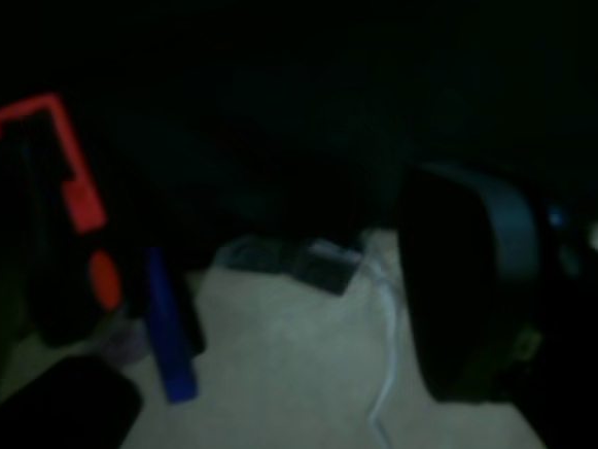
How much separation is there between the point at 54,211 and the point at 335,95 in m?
0.11

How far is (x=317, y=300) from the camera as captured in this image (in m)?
0.23

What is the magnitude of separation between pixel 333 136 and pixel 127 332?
0.12m

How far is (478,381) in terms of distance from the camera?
0.08 meters

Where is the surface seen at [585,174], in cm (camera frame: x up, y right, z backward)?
(1.8, 10.3, -22.0)

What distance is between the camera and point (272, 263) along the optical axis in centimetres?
23.1

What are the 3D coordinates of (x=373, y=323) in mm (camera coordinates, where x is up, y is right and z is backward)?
(-41, 29, -236)

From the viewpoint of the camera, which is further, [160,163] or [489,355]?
[160,163]

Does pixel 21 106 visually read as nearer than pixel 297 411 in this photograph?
Yes

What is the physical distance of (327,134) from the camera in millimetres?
216

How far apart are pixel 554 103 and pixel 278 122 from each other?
99mm

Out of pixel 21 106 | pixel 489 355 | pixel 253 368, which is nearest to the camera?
pixel 489 355

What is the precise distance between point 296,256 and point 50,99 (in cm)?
11.3

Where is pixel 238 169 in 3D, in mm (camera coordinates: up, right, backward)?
(22, -25, -219)

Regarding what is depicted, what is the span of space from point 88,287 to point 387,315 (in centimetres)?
12.0

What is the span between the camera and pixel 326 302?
0.23 m

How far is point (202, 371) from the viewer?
245 millimetres

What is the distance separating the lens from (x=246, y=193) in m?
0.22

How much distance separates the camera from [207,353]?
243 millimetres

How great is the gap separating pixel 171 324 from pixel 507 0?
174 millimetres

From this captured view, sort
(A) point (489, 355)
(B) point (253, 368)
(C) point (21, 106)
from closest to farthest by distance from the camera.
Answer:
(A) point (489, 355) < (C) point (21, 106) < (B) point (253, 368)

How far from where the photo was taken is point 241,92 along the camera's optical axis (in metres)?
0.21

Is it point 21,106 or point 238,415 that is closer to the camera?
point 21,106
